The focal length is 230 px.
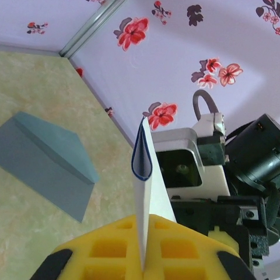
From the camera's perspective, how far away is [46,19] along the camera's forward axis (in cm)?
59.1

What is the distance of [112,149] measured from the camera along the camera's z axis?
26.43 inches

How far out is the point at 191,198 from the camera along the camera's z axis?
0.196 meters

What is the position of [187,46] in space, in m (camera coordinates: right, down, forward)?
(0.143, -0.282, 0.688)

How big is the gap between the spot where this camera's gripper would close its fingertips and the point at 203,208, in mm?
97

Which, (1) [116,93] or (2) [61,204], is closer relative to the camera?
(2) [61,204]

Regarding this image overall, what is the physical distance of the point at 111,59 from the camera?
2.503ft

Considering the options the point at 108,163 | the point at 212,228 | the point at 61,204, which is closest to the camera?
the point at 212,228

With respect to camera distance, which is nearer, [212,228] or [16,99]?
[212,228]

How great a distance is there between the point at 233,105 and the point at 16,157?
59.9 centimetres

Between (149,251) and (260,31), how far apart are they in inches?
28.78

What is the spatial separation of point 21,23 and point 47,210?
444 mm

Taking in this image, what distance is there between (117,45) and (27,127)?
16.96 inches

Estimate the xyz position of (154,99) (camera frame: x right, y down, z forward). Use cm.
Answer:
(4.7, -13.4, 76.0)

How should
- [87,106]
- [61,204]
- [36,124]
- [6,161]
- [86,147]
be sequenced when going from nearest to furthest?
[6,161]
[61,204]
[36,124]
[86,147]
[87,106]

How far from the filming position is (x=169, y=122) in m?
0.767

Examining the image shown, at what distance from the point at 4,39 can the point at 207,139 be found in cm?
58.7

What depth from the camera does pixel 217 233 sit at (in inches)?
6.17

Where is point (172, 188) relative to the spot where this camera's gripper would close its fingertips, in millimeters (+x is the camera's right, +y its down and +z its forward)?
(26, 10, 93)

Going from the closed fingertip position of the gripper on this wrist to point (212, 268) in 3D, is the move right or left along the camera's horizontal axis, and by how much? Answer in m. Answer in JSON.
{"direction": "right", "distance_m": 0.017}

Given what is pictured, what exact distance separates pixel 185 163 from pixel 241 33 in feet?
2.050

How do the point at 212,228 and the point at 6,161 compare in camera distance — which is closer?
the point at 212,228

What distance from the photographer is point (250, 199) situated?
7.04 inches

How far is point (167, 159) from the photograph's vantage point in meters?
0.166

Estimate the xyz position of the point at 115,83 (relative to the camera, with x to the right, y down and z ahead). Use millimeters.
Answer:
(-84, -192, 783)

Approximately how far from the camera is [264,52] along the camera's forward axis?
63.7cm

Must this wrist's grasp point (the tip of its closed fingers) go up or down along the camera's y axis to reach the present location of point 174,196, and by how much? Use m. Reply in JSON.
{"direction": "down", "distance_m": 0.019}
